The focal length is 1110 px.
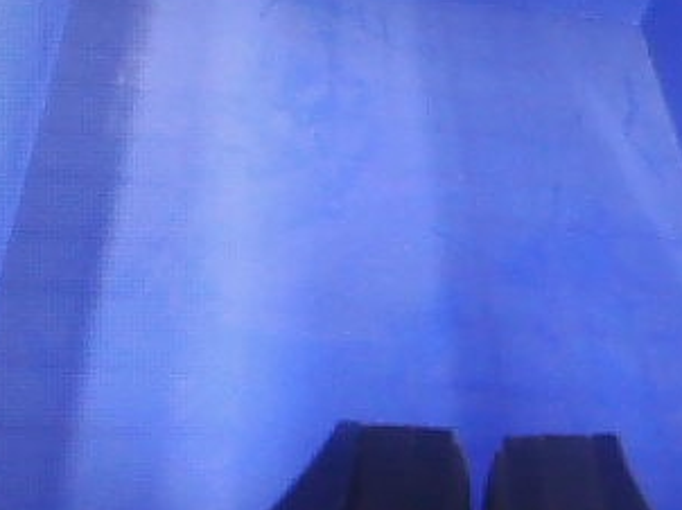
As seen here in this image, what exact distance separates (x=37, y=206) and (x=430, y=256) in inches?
6.37

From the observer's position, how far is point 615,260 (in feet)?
1.636

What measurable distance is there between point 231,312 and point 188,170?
0.267 feet

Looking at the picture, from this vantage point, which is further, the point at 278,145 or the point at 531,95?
the point at 531,95

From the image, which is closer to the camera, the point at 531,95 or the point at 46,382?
the point at 46,382

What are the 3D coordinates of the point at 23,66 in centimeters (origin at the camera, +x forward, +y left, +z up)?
(45.5, 12.4, 7.4)

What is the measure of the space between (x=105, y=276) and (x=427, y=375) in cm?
13.1

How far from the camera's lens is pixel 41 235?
0.453m

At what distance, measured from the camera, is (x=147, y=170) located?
0.488m

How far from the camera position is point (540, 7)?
0.628 m

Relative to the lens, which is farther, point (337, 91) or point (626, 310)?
point (337, 91)

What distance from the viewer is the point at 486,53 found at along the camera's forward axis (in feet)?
1.939

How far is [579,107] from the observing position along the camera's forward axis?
57.4 cm

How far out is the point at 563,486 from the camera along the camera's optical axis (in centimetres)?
10.4

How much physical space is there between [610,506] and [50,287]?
1.189ft

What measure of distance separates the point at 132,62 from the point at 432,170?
14.9 centimetres

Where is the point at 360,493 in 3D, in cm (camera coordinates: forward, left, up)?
(10.5, -0.2, -2.2)

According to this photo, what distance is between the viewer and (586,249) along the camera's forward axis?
500 mm

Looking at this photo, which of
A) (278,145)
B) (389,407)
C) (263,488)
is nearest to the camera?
(263,488)

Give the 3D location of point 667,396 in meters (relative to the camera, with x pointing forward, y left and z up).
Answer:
(0.448, -0.133, -0.058)

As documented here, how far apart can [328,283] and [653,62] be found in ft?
0.873

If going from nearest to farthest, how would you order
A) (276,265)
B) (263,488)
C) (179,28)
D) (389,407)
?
(263,488), (389,407), (276,265), (179,28)

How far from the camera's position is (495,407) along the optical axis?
1.410ft
